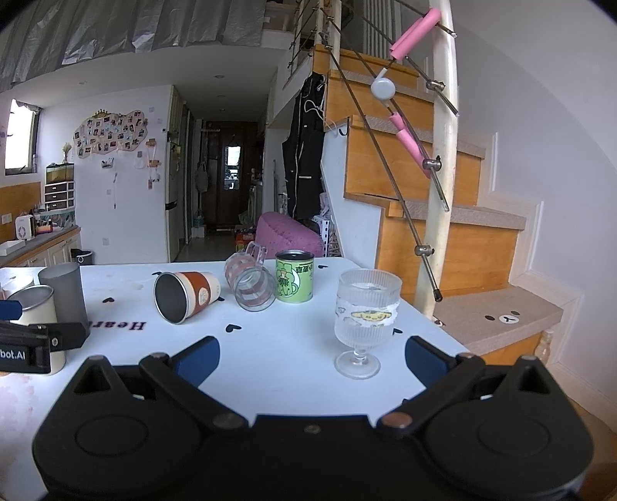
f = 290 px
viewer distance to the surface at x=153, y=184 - 2.5 m.
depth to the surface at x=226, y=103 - 3.2 m.
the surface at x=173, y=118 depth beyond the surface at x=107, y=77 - 0.9 m.
